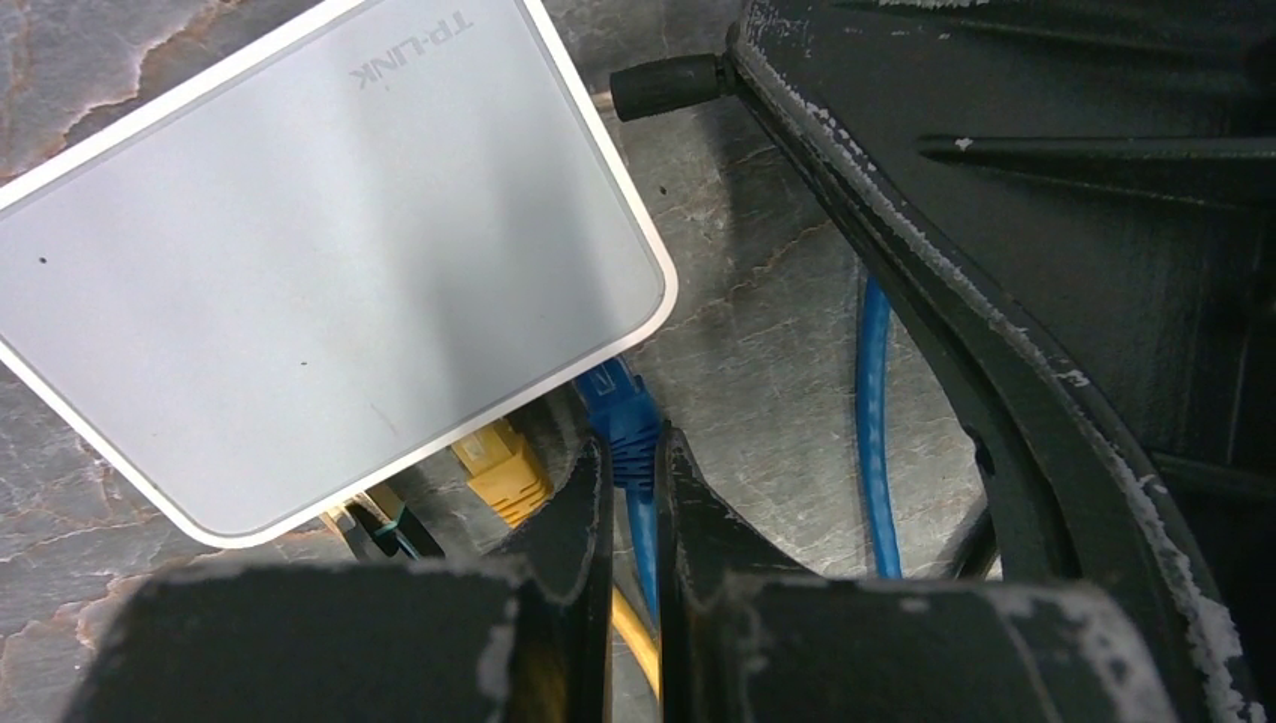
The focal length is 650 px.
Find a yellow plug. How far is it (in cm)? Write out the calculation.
Pixel: (512, 485)
Edges: (474, 491), (532, 454)
Size in pixels = sqrt((532 - 474)^2 + (491 - 454)^2) = 69 px
Real size: about 1.4 cm
Depth = focal length * real size / size in pixels = 650 * 1.4 / 69 = 13.2 cm
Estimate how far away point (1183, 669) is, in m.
0.069
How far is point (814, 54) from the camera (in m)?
0.097
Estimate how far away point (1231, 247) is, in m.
0.081
